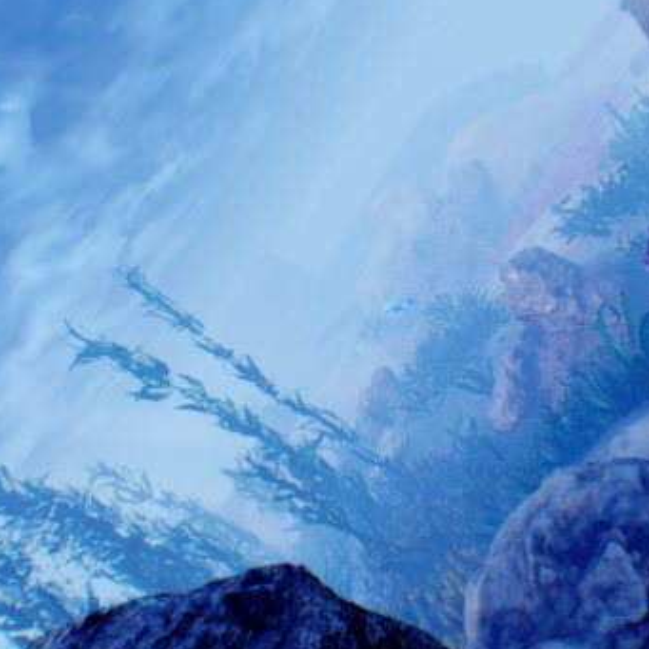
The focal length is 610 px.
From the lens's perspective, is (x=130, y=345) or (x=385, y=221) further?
(x=130, y=345)

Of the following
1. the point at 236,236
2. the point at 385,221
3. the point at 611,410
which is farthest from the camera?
the point at 236,236

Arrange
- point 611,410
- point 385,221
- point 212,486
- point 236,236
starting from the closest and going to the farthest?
point 611,410, point 385,221, point 236,236, point 212,486

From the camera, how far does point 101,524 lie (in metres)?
11.0

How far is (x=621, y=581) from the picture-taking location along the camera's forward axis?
4.05m

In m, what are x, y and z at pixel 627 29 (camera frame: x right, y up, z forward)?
(14.24, 13.78, 27.15)

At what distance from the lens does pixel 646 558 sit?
13.3 ft

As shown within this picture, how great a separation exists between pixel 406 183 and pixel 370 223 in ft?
25.6

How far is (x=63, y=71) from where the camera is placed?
1516 centimetres

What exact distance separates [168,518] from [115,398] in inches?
344

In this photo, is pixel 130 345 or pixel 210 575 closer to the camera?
pixel 210 575

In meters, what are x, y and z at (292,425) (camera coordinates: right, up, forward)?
(-1.36, -4.80, 29.16)

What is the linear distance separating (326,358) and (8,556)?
36.4 metres

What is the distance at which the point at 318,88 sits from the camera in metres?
37.9

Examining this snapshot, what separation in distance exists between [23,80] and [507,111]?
20034 millimetres

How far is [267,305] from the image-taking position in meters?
48.4

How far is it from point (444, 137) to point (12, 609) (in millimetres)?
34961

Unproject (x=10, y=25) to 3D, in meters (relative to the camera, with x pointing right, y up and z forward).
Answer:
(-6.10, 5.90, 12.79)

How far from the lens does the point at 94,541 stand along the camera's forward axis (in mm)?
11256

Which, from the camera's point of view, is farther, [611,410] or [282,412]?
[282,412]

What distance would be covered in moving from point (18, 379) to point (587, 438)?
22572mm

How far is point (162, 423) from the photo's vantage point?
72.5 metres

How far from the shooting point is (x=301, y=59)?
31.1 meters
